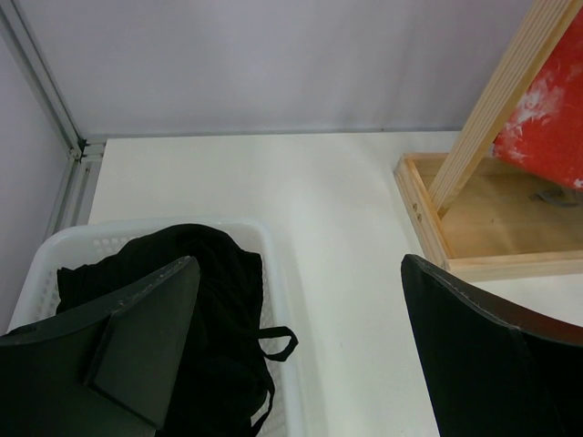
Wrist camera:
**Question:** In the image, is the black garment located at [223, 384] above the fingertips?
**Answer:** no

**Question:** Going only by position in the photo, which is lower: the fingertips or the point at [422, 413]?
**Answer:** the point at [422, 413]

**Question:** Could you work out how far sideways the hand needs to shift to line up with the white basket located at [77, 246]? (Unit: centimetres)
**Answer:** left: 26.1

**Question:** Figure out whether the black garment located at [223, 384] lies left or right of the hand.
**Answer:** left

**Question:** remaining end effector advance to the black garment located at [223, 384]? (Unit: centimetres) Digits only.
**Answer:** 0.8

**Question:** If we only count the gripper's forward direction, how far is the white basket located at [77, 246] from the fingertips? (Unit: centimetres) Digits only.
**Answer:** 16.0

